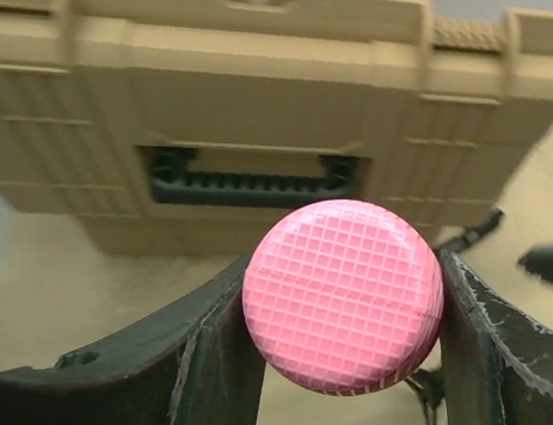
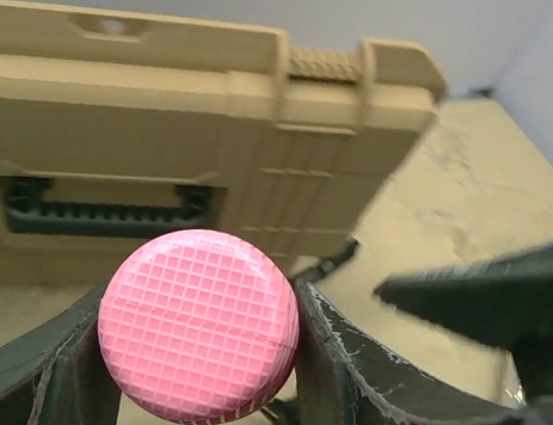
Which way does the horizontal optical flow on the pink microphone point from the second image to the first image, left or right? right
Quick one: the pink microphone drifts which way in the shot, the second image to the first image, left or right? right
